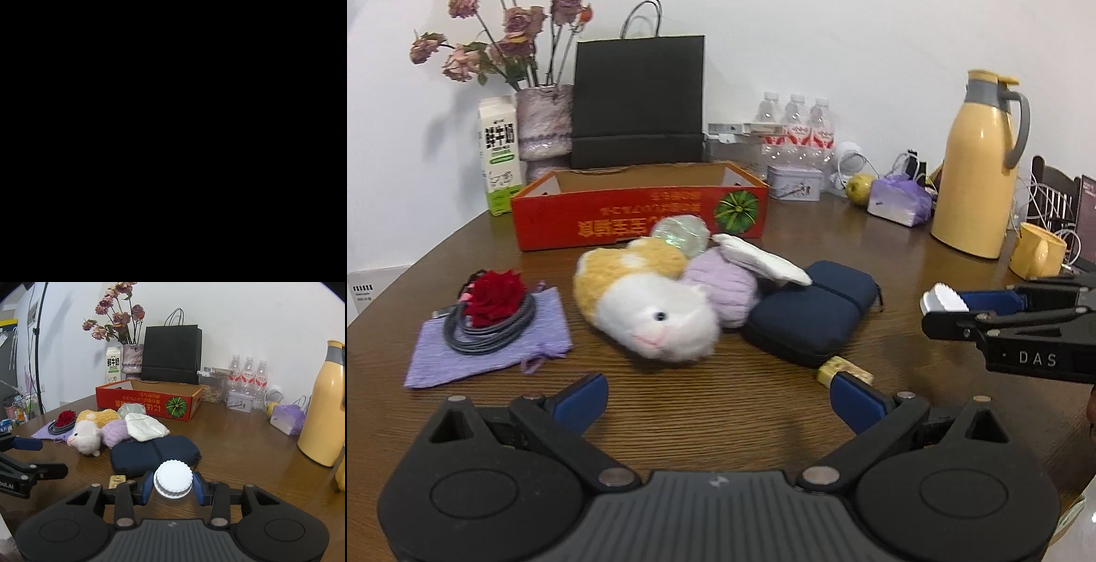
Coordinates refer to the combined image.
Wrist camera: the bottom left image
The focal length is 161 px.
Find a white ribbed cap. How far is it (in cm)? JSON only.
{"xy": [172, 479], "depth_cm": 13.8}
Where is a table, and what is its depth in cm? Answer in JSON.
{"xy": [237, 445], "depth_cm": 32.8}
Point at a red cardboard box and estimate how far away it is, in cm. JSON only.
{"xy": [148, 402], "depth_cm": 43.5}
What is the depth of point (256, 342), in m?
0.55
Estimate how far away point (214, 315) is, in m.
0.56
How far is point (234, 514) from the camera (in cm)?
16.9
